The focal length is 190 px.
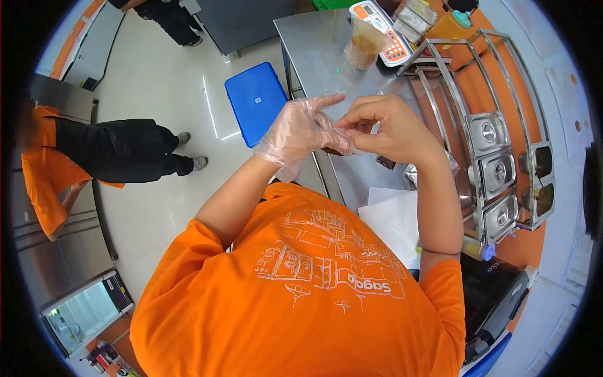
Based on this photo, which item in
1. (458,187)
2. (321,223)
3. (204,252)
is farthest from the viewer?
(458,187)

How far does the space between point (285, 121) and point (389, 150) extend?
14.4cm

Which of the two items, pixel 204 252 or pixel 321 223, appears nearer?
pixel 204 252

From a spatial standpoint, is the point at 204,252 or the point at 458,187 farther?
the point at 458,187

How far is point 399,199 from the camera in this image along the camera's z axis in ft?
1.810

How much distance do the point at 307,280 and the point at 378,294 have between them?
0.105 meters

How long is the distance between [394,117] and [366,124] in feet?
0.242

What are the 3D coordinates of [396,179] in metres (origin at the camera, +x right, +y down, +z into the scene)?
(0.343, -0.041, 0.675)

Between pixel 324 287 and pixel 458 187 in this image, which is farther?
pixel 458 187

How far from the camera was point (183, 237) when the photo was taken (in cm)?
25.2

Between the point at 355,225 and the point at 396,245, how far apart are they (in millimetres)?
275

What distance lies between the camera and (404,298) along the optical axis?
0.223m

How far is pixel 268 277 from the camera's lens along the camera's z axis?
0.196 m

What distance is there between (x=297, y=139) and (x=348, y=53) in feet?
1.514

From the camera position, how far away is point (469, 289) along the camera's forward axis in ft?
1.376

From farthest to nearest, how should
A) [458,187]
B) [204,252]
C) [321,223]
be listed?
[458,187] > [321,223] > [204,252]

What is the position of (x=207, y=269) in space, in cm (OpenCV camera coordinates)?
(-11.3, 9.1, 18.7)

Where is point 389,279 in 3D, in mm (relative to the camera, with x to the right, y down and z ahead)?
(132, 139, 259)

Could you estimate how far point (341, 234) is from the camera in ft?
1.133

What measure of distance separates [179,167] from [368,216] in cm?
135.8

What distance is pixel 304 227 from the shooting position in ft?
1.115

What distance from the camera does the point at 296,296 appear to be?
0.190 meters

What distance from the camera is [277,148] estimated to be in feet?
0.854
